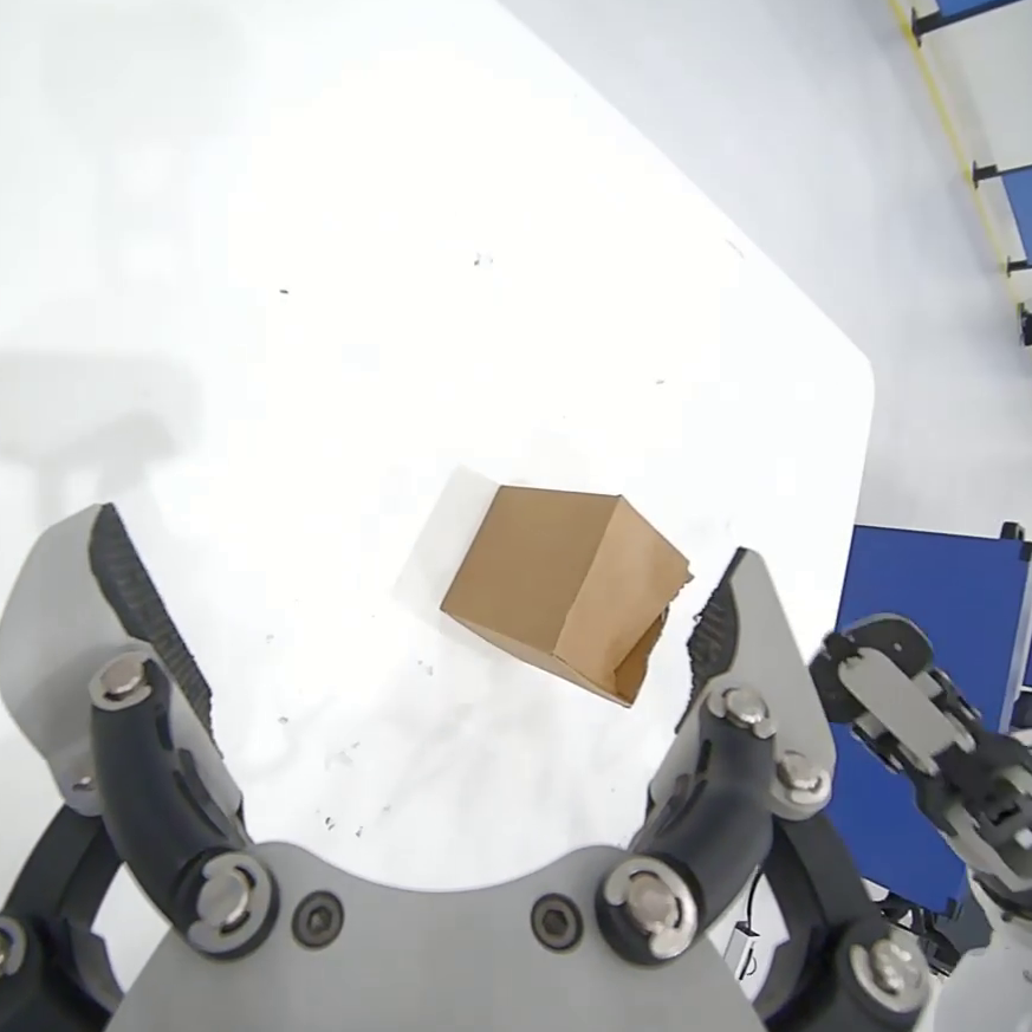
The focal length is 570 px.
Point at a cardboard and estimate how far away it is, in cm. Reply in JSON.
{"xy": [568, 581], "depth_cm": 25.0}
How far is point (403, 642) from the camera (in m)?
0.295
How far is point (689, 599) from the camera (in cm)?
46.0
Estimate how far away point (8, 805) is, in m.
0.188
